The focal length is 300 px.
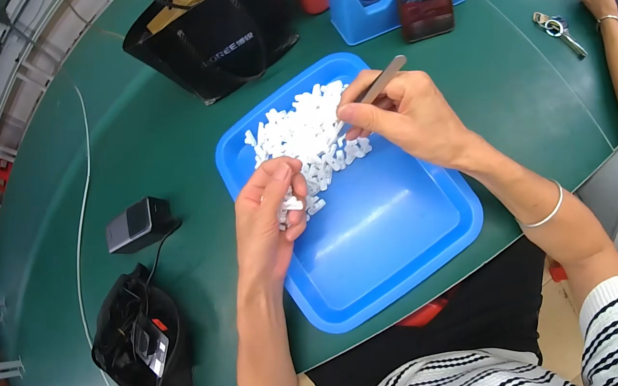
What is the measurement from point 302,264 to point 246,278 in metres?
0.082

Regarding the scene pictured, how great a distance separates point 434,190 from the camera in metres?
0.326

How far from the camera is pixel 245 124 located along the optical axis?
1.228 feet

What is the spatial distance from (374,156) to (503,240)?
0.181m

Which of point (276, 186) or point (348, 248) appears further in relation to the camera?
point (348, 248)

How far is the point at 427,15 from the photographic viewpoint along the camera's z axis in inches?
12.44

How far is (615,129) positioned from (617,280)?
241 millimetres

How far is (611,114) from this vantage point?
0.245m

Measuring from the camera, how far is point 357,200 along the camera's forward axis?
0.343 meters

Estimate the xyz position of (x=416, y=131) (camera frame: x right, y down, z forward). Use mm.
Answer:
(84, -50, 222)

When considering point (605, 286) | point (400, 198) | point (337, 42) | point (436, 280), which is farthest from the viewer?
point (337, 42)

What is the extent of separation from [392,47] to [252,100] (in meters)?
0.214

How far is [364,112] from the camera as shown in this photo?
23.6cm

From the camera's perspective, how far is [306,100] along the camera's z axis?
0.367m

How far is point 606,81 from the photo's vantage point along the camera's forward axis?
0.249 m

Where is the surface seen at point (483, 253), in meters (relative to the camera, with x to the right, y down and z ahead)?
(0.193, 0.070, 0.284)

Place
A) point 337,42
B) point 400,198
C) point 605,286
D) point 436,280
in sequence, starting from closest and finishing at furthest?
point 605,286
point 436,280
point 400,198
point 337,42

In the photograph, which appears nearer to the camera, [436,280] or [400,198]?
[436,280]

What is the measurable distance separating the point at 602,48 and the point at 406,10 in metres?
0.341

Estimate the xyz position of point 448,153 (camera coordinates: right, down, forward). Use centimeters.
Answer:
(11.4, -3.3, 22.3)

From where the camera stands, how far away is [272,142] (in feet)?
1.217

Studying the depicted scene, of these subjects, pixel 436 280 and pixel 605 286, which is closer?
pixel 605 286

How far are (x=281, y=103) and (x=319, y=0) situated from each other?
7.01 inches
